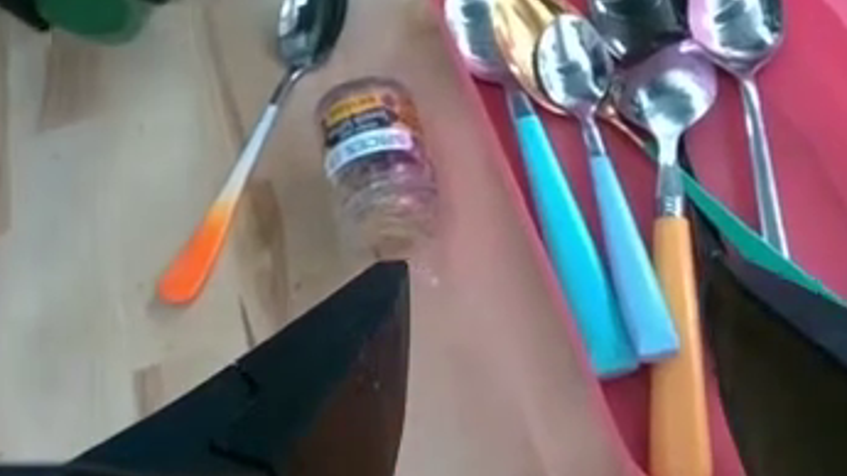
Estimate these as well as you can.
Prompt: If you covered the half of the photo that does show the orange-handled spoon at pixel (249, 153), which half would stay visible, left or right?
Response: right

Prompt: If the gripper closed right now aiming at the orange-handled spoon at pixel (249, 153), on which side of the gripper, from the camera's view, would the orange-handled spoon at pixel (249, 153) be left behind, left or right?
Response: left

